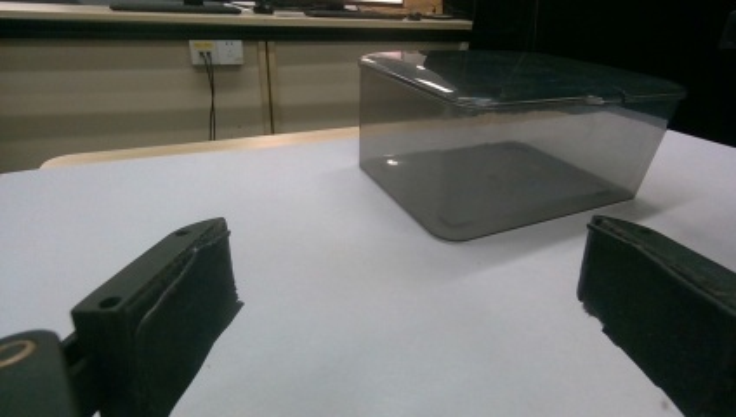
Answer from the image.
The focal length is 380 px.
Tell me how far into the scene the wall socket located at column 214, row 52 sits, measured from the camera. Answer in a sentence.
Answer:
Its depth is about 1275 millimeters.
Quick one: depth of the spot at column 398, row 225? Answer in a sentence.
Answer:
It's roughly 286 millimeters from the lens.
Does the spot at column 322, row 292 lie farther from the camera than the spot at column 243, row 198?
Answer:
No.
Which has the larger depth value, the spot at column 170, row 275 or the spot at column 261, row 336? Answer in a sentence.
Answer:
The spot at column 261, row 336 lies farther out.
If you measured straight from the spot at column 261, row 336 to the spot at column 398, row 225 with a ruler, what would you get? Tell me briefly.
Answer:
~133 millimeters
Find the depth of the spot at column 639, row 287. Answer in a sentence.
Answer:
I'd say 76 millimeters.
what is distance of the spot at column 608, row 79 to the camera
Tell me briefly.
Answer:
Approximately 295 millimeters.
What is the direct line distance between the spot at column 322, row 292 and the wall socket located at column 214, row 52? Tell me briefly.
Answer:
Roughly 1303 millimeters.
